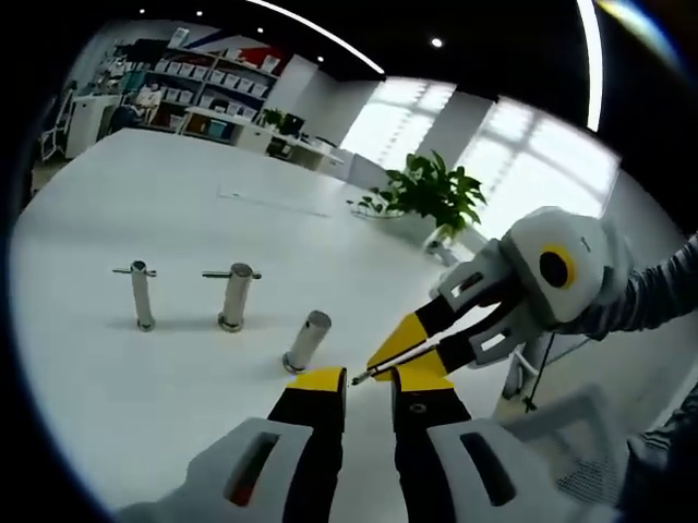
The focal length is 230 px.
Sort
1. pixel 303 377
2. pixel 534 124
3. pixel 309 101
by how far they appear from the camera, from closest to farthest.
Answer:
1. pixel 303 377
2. pixel 534 124
3. pixel 309 101

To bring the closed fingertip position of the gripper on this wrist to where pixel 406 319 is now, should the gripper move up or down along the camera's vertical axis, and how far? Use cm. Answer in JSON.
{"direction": "up", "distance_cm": 2.3}

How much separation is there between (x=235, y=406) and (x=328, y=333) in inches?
5.55

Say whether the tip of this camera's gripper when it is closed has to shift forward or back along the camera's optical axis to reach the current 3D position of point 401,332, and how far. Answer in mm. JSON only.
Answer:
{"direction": "forward", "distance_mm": 31}

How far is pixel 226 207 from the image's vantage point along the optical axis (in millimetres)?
362

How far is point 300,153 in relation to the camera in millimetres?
3300

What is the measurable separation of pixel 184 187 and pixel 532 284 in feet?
1.760

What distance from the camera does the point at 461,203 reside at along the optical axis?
776 mm

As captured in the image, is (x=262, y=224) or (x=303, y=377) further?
(x=262, y=224)

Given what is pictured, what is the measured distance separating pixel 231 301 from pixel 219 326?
0.036 meters

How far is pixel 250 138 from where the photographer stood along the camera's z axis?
2158mm

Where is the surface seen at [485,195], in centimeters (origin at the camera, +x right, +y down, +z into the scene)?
(139.0, -80.8, 227.3)

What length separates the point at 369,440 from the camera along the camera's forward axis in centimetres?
16.1

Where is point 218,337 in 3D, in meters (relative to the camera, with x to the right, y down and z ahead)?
(-0.130, 0.063, 0.171)

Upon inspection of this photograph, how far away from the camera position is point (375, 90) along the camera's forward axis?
3.548 metres

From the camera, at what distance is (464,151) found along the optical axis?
2.381 metres

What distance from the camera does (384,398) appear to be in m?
0.213

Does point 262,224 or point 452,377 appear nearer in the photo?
point 452,377

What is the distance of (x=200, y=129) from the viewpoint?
9.624 feet

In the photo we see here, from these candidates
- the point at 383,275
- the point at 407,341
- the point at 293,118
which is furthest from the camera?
the point at 293,118

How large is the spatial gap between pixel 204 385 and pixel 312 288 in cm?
20.0

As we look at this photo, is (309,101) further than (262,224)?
Yes

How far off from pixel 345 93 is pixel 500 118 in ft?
11.637

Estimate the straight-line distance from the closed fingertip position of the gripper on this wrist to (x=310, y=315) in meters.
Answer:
0.074

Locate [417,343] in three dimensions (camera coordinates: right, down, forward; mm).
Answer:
(35, 51, 143)

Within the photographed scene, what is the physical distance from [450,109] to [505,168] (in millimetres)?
1181

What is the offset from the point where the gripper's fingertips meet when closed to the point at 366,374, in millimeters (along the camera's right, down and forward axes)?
(-1, 16, 33)
